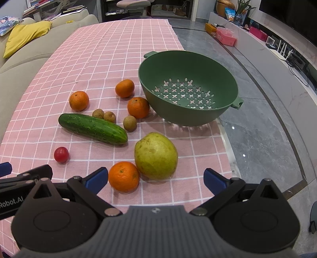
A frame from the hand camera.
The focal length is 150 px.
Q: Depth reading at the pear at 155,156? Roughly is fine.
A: Approximately 190 mm
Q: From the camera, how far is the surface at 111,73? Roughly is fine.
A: Approximately 387 mm
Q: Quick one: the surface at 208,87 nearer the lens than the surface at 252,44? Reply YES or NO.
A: YES
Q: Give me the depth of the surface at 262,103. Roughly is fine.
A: Approximately 967 mm
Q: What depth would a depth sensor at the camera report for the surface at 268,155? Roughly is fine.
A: Approximately 712 mm
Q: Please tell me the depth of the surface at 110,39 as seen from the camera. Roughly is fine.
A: Approximately 540 mm
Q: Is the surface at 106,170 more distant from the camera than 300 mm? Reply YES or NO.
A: NO
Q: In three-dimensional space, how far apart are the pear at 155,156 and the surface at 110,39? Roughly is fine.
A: Approximately 598 mm
